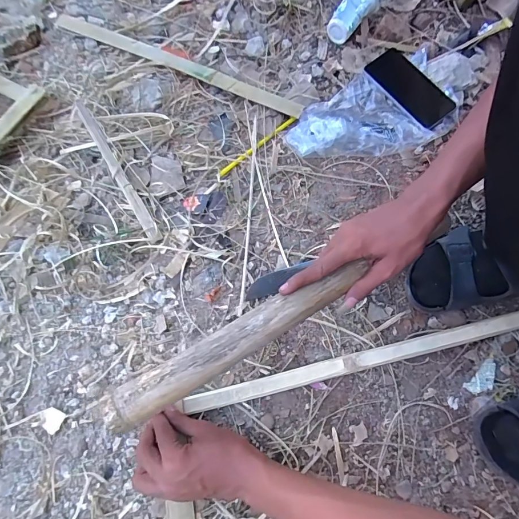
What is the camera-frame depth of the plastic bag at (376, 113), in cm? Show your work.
Opposite edges: (286, 146), (475, 76)
Physical size across the line of sight ≈ 34.5 cm
Size in the image = √((475 − 286)² + (146 − 76)²) = 202 px
Focal length ≈ 350 px
Depth = focal length × physical size / size in the image = 350 × 34.5 / 202 = 59.8 cm
